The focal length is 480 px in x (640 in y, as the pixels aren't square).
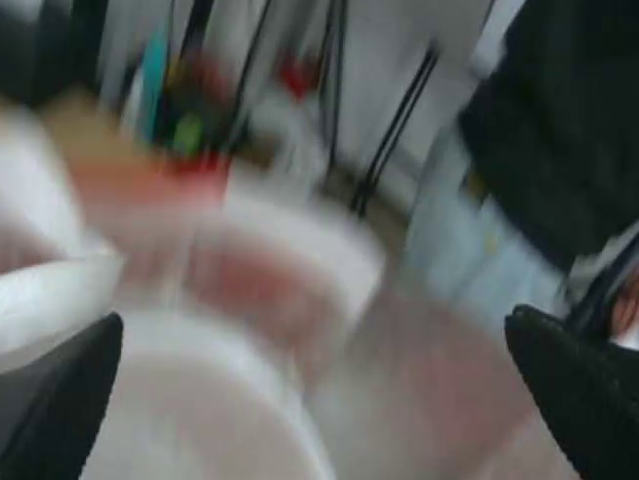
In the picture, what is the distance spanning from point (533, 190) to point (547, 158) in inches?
1.63

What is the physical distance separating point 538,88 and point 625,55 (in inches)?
4.52

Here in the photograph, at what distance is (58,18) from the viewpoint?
615 millimetres

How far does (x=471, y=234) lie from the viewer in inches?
34.11

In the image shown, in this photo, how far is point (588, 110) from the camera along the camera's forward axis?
77.6cm

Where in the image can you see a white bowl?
[264,469]

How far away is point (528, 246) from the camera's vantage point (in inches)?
33.23

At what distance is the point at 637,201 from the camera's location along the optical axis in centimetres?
81.1

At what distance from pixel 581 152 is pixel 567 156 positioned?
0.066 feet

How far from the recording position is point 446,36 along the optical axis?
1.519 metres

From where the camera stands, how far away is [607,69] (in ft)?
2.489

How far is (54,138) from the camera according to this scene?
22.80 inches

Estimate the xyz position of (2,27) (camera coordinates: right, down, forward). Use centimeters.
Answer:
(-38.2, -19.2, 54.7)

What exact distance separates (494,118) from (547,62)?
0.103 meters

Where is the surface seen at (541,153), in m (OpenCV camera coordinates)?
(0.356, -0.103, 0.811)
